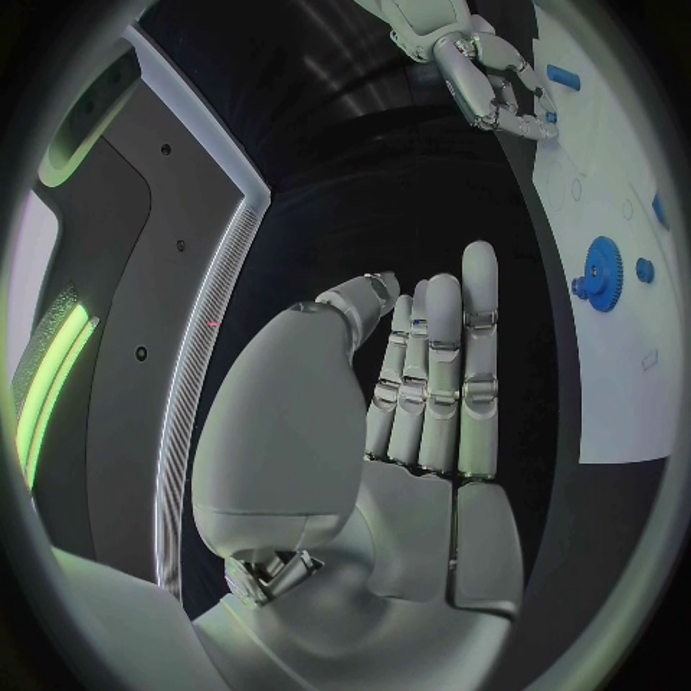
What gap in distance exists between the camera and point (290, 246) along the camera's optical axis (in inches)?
41.16

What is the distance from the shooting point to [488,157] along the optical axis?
0.58 metres

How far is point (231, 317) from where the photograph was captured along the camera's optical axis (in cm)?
119.4

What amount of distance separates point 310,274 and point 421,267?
0.51 m

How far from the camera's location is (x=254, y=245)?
1.31m

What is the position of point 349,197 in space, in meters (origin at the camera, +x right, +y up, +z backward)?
(0.004, 0.618, -0.906)

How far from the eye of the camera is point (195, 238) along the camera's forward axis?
3.810 ft

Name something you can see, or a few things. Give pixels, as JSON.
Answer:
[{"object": "gear", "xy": [599, 272]}]

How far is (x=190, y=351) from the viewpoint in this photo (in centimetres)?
111.0

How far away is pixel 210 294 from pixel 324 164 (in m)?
1.11

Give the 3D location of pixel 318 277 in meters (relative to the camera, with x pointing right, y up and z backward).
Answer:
(-0.132, 0.252, -0.858)

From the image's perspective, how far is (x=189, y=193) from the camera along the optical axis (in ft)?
3.56

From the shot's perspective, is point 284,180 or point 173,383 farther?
point 284,180

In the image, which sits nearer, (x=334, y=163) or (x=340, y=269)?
(x=340, y=269)

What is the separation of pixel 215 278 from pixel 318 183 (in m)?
0.94

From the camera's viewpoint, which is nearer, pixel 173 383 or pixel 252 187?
pixel 173 383

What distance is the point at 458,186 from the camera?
2.033ft

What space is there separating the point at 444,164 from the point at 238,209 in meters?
1.62
